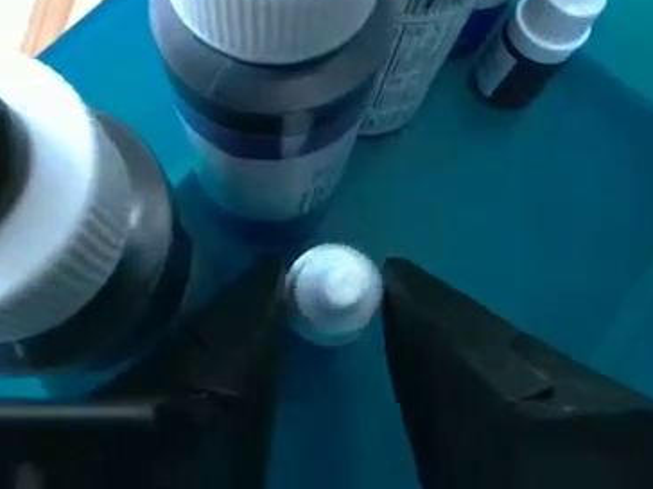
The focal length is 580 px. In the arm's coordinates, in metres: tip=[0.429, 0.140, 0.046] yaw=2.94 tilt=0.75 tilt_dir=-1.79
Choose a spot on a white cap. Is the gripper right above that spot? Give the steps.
White cap: pixel (334, 276)
Where the gripper would land: (343, 287)
Error right in the image ≈ -0.003 m
Error up in the image ≈ -0.001 m
Image right, in the arm's axes = (cos(yaw), sin(yaw)) = (cos(2.94), sin(2.94)) = (-0.980, 0.200)
Image up, in the arm's axes = (-sin(yaw), cos(yaw)) = (-0.200, -0.980)
Move = error right × image right + error up × image up = -0.003 × (-0.980, 0.200) + (-0.001) × (-0.200, -0.980) = (0.003, 0.000) m
New position = tip + move = (0.429, 0.140) + (0.003, 0.000) = (0.432, 0.140) m
Length of the move = √(0.003² + 0.000²) = 0.003 m
Lined up (within 0.02 m)? 0.003 < 0.02, so yes
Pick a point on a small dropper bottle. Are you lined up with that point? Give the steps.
Small dropper bottle: pixel (546, 31)
Where the gripper would land: (343, 287)
Error right in the image ≈ 0.044 m
Error up in the image ≈ 0.054 m
Image right, in the arm's axes = (cos(yaw), sin(yaw)) = (cos(2.94), sin(2.94)) = (-0.980, 0.200)
Image up, in the arm's axes = (-sin(yaw), cos(yaw)) = (-0.200, -0.980)
Move = error right × image right + error up × image up = 0.044 × (-0.980, 0.200) + 0.054 × (-0.200, -0.980) = (-0.054, -0.044) m
New position = tip + move = (0.429, 0.140) + (-0.054, -0.044) = (0.375, 0.096) m
Length of the move = √((-0.054)² + (-0.044)²) = 0.070 m
Lined up (within 0.02 m)? 0.070 ≥ 0.02, so no
